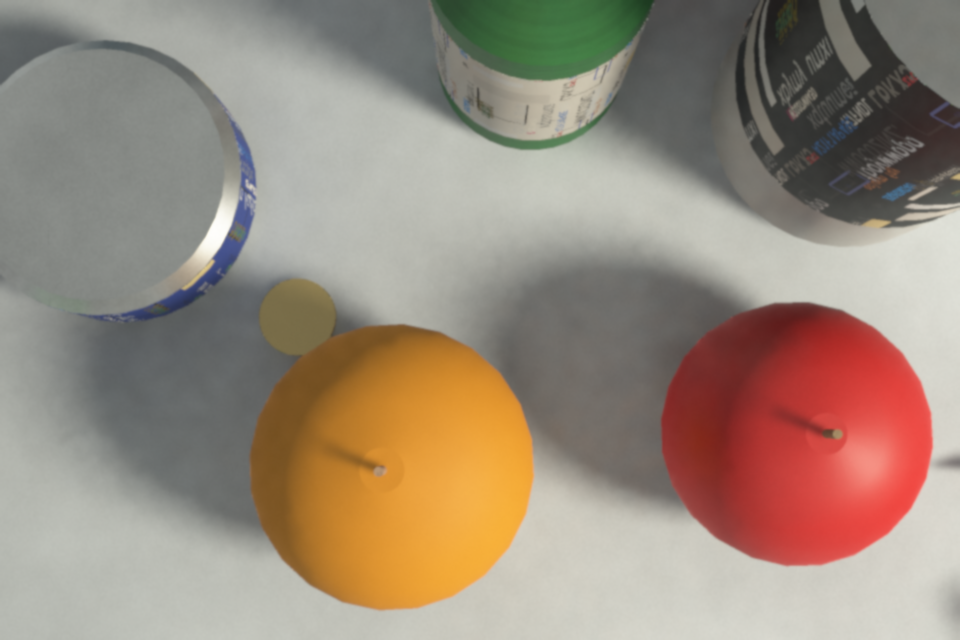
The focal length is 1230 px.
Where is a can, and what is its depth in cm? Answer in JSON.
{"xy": [119, 182], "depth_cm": 37.1}
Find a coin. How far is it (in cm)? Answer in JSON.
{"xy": [297, 316], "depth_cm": 40.0}
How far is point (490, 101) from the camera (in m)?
0.36
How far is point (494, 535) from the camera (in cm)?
33.7
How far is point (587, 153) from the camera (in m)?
0.41
